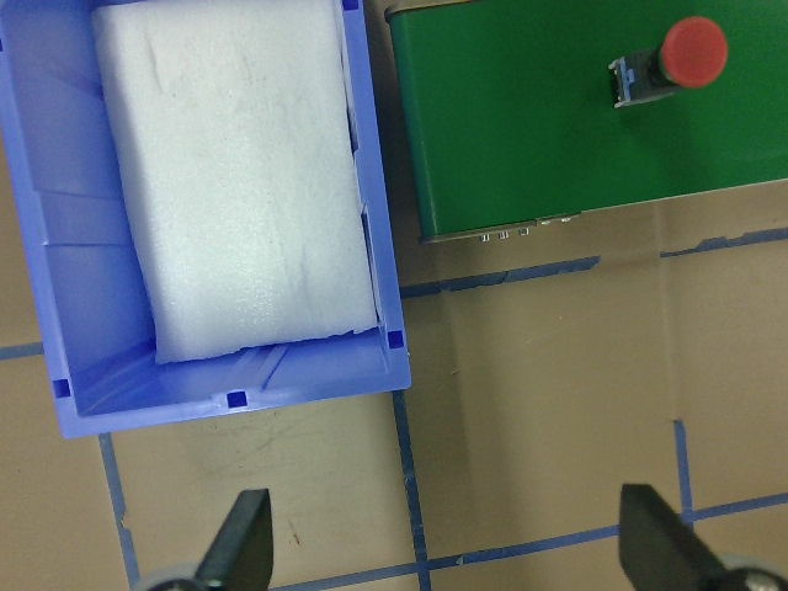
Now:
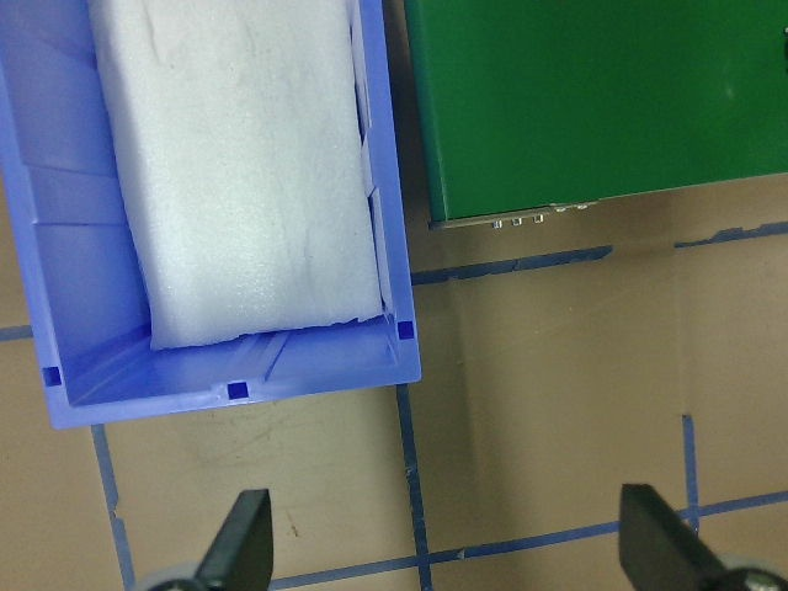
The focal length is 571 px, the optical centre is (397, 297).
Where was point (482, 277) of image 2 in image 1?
[473, 289]
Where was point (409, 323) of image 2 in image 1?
[398, 332]
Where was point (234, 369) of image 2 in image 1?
[234, 380]
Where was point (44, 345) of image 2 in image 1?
[54, 359]
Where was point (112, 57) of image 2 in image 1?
[118, 87]
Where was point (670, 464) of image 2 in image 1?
[663, 469]
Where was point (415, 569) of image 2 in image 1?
[415, 576]
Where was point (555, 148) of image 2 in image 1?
[538, 164]
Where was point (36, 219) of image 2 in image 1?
[46, 241]
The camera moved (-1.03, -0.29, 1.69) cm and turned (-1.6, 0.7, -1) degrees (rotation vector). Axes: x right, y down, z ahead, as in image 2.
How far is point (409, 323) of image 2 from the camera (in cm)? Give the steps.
Match in image 1: (398, 332)
Lens distortion: small
With the camera's turn undone = (398, 332) rotated by (1.6, -0.7, 1) degrees = (391, 316)
Parallax in x = 391 - 409 = -18 px
Pixels from centre = 391 - 397 = -6 px
Depth = (focal length * move right - pixels from centre * move ahead) / parallax = (571 * (-1.03) - (-6) * 1.69) / (-18) = (-588.13 - (-10.14)) / (-18) = -577.99 / (-18) = 32.1 cm
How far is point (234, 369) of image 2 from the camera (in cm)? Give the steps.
Match in image 1: (234, 380)
Lens distortion: small
With the camera's turn undone = (234, 380) rotated by (1.6, -0.7, 1) degrees = (226, 361)
Parallax in x = 226 - 234 = -8 px, too small to triangulate
Estimated depth ≈ 34.2 cm
